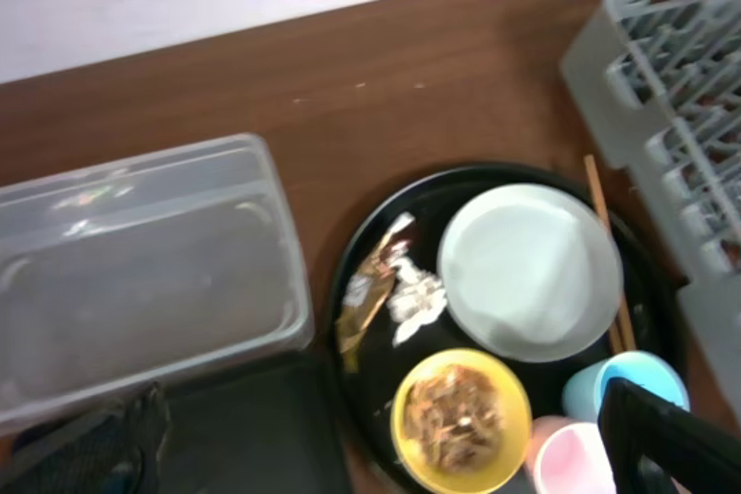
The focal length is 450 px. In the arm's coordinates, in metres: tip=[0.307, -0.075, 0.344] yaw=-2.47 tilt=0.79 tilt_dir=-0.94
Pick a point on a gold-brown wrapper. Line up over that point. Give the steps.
Gold-brown wrapper: at (369, 286)
Where the gripper would land: (368, 402)
Offset right in the image ≈ -0.002 m
Offset up in the image ≈ 0.109 m
Image right, in the arm's axes = (cos(yaw), sin(yaw)) = (cos(-2.47), sin(-2.47)) = (-0.783, -0.622)
Image up, in the arm's axes = (-sin(yaw), cos(yaw)) = (0.622, -0.783)
Move = offset right × image right + offset up × image up = -0.002 × (-0.783, -0.622) + 0.109 × (0.622, -0.783) = (0.069, -0.084) m
New position = tip + move = (0.307, -0.075) + (0.069, -0.084) = (0.376, -0.159) m
Distance to move = √(0.069² + (-0.084)²) = 0.109 m
Lined up before moving (within 0.02 m)? 0.109 ≥ 0.02, so no
